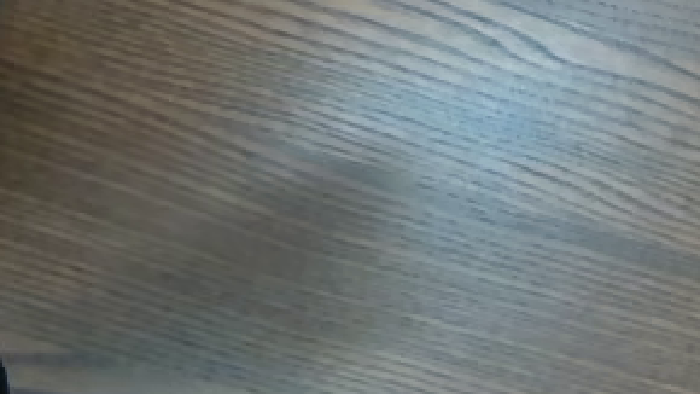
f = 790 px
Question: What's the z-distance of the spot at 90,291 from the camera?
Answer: Close to 0.291 m.

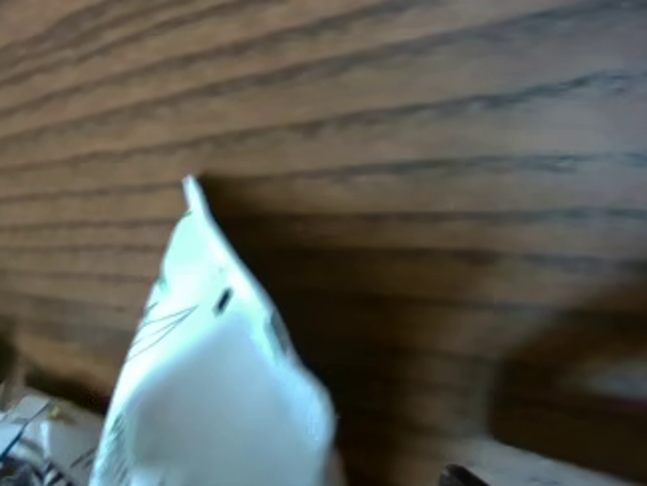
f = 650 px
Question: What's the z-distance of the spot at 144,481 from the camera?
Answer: Close to 0.098 m.

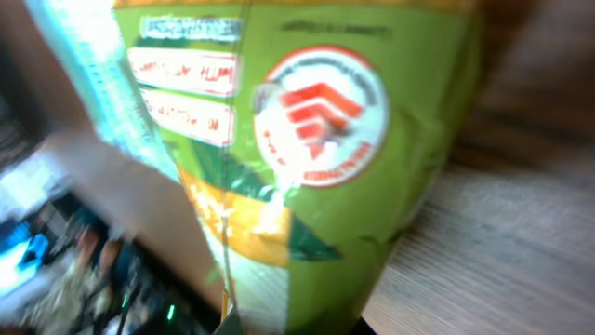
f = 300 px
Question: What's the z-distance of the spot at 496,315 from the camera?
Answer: Close to 0.104 m.

